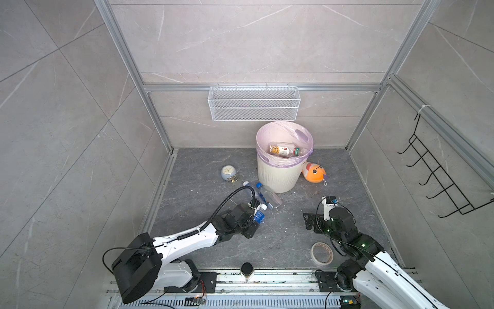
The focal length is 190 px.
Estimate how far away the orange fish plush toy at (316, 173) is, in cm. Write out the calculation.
Opposite edges: (313, 182), (318, 164)
Actual size ≈ 10.0 cm
Apparent size = √((318 − 313)² + (182 − 164)²) = 19 px
Depth = focal length × actual size / apparent size = 190 × 10.0 / 19 = 100.0 cm
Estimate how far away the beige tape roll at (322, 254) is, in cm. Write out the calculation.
Opposite edges: (310, 254), (333, 254)
Actual size ≈ 10.0 cm
Apparent size = 333 − 310 = 23 px
Depth = focal length × actual size / apparent size = 190 × 10.0 / 23 = 82.6 cm
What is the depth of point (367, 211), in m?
0.95
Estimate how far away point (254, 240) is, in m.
0.87
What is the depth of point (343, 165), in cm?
114.7
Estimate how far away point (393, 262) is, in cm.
51.5
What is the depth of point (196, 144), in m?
1.24
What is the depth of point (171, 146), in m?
1.24
